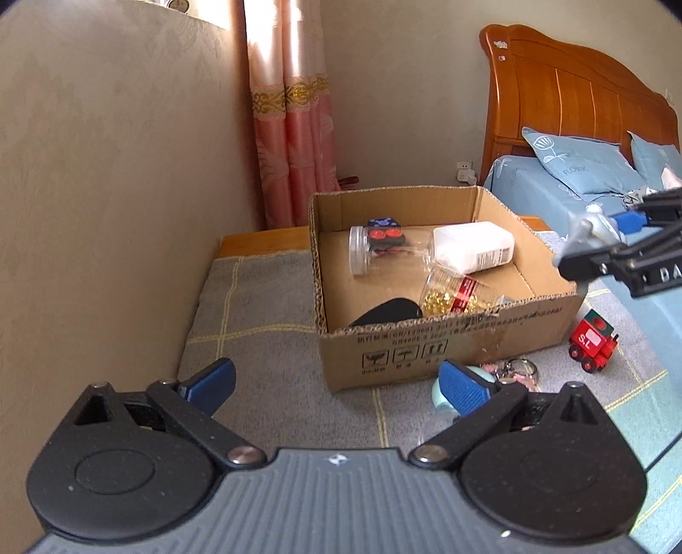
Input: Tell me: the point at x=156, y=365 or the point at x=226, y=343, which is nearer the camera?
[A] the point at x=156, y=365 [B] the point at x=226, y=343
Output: A
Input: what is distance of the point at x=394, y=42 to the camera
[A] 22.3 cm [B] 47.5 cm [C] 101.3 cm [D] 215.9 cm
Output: C
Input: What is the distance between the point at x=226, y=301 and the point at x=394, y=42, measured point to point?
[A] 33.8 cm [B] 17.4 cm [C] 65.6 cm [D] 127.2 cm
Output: D
